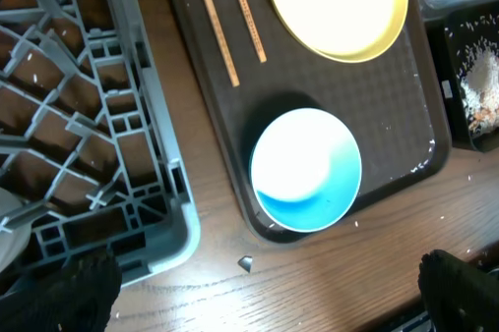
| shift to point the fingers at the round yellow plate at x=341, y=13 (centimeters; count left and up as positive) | -8.9, 5.8 |
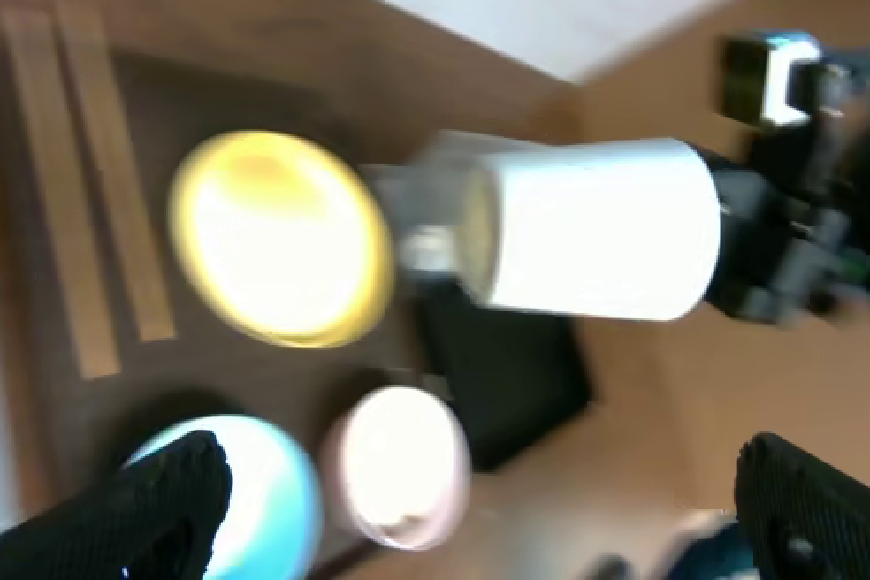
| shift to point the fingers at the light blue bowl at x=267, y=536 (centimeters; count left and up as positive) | 13.7, -25.8 |
